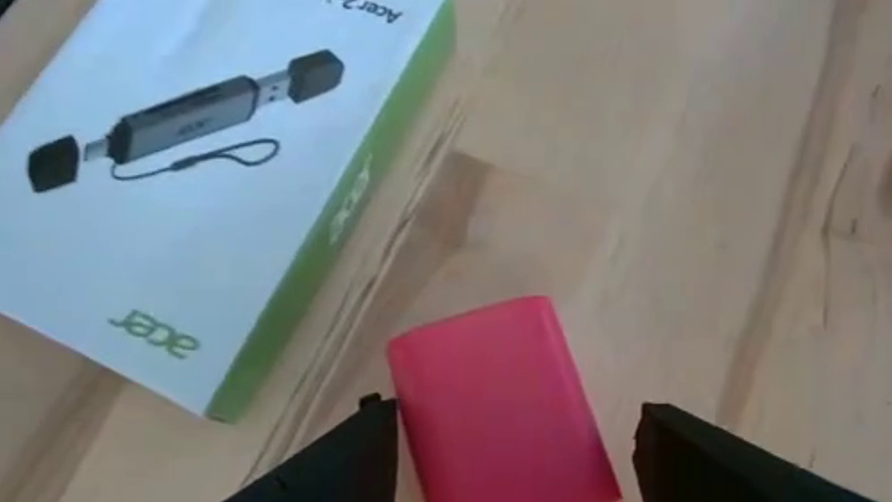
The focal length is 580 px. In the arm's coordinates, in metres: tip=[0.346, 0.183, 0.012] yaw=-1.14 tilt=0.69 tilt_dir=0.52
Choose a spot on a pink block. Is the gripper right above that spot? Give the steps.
Pink block: pixel (503, 422)
Spot straight below the gripper: (523, 417)
Gap right in the image: about -0.003 m
Gap up in the image: about -0.003 m
Image right, in the arm's axes = (cos(yaw), sin(yaw)) = (cos(-1.14), sin(-1.14)) = (0.418, -0.909)
Image up, in the arm's axes = (-sin(yaw), cos(yaw)) = (0.909, 0.418)
Move = gap right * image right + gap up * image up = -0.003 * (0.418, -0.909) + (-0.003) * (0.909, 0.418) = (-0.004, 0.001) m
Target = tip + move = (0.346, 0.183) + (-0.004, 0.001) = (0.342, 0.184) m
Distance to move = sqrt((-0.004)^2 + 0.001^2) = 0.004 m
Lined up (within 0.02 m)? 0.004 < 0.02, so yes
